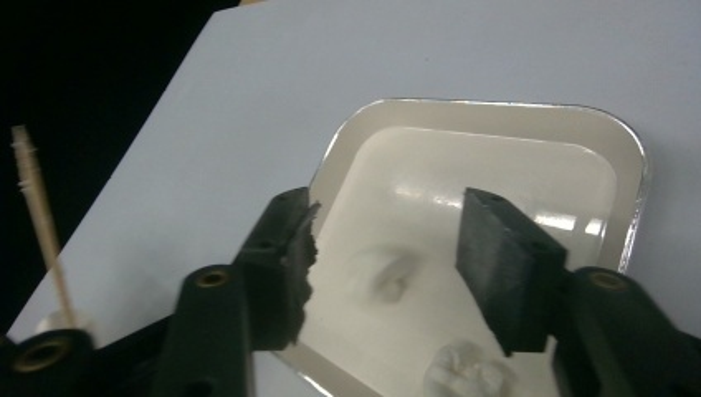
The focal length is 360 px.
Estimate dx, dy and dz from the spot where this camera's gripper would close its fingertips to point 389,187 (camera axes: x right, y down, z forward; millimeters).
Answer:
(13, -12, 91)

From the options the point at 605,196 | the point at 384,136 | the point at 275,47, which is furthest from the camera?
the point at 275,47

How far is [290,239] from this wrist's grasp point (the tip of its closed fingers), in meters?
0.041

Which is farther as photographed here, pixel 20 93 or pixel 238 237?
pixel 20 93

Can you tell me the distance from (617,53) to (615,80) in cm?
1.6

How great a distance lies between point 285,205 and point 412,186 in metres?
0.116

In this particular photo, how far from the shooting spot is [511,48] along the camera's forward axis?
20.2 centimetres

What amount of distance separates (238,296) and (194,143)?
325mm

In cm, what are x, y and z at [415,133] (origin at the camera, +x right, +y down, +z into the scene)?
(3.8, -3.8, 20.9)

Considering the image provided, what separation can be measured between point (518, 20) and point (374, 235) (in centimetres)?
15.1

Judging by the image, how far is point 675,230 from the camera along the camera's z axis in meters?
0.130

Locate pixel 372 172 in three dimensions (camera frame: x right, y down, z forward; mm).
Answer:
(14, -15, 214)

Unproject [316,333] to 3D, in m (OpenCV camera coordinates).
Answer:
(-0.017, 0.071, 0.188)

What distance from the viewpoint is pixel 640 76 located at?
0.522 ft

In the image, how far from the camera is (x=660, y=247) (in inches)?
5.13

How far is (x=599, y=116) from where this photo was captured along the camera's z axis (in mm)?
144

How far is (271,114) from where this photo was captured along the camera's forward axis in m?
0.299

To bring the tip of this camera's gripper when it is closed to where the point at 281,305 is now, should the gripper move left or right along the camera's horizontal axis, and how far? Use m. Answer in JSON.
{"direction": "left", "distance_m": 0.023}

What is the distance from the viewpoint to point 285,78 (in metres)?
0.314

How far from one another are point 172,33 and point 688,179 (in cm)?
71.0

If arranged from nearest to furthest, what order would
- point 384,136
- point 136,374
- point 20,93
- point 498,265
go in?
point 136,374 → point 498,265 → point 384,136 → point 20,93

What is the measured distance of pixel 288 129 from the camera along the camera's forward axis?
279 millimetres

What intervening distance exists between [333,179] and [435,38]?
0.386 feet

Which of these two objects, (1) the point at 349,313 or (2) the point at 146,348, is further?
(1) the point at 349,313

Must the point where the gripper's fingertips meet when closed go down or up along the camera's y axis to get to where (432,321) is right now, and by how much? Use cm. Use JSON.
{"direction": "down", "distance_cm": 4.9}

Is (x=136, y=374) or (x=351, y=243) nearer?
(x=136, y=374)

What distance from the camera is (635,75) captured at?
16.1 cm
